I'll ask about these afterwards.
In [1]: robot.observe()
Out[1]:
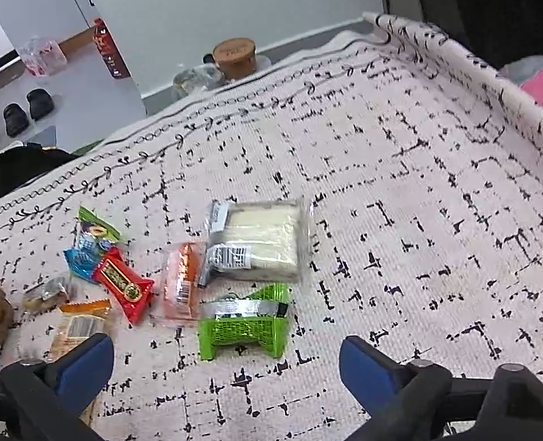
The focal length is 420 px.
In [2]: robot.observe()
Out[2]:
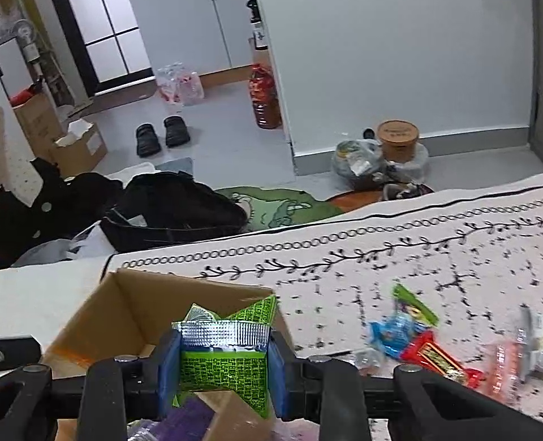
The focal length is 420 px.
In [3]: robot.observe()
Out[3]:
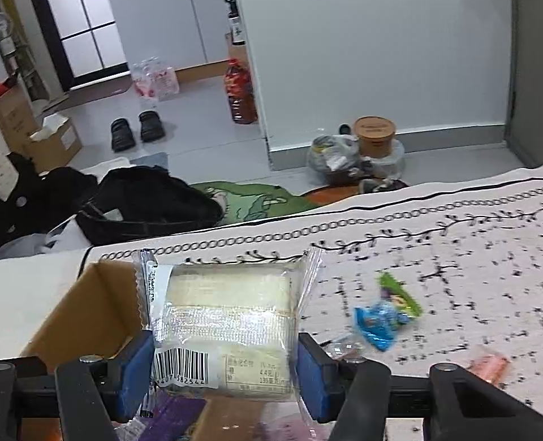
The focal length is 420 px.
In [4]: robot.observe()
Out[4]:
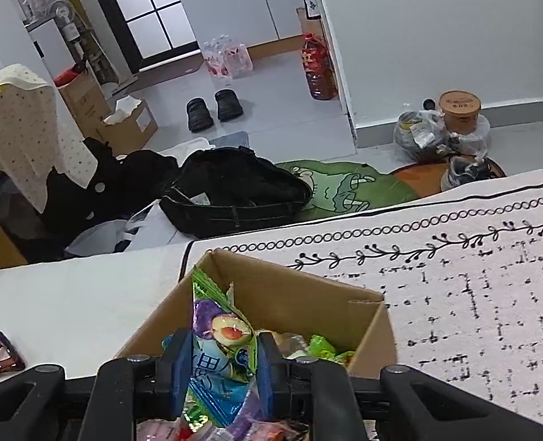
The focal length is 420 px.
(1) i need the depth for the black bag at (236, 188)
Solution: Roughly 111.9 centimeters
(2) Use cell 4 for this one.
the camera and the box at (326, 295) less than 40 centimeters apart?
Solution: Yep
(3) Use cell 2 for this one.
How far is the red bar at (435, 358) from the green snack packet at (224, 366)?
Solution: Roughly 24.7 centimeters
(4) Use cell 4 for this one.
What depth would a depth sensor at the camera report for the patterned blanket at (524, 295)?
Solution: Roughly 32.9 centimeters
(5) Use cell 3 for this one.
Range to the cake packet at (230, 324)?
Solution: Roughly 13.2 centimeters
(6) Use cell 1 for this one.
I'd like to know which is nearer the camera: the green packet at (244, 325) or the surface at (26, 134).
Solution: The green packet at (244, 325)
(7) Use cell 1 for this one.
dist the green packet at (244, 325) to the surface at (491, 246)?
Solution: Roughly 16.4 centimeters
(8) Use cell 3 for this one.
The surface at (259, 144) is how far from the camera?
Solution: Roughly 167.7 centimeters
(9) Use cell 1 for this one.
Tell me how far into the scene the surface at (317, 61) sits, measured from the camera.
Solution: Roughly 43.7 centimeters
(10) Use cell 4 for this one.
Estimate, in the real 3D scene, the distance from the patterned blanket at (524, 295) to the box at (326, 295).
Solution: Roughly 19.4 centimeters
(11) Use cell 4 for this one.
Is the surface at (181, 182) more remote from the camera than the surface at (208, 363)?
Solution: Yep
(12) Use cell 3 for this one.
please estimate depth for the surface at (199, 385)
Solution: Roughly 12.3 centimeters
